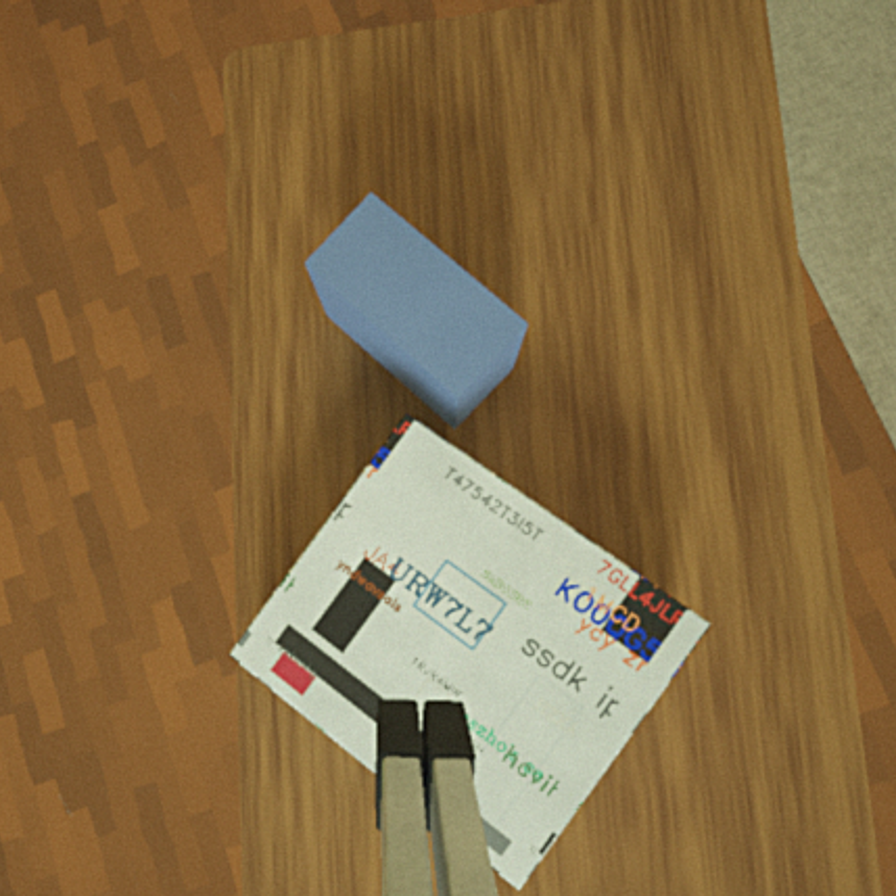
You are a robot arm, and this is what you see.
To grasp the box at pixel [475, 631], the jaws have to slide right.
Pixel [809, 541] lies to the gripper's right.
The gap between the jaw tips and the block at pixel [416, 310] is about 192 mm.
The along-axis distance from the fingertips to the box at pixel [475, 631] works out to 137 mm.
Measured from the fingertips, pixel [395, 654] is 149 mm away.
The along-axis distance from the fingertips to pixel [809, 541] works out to 179 mm.
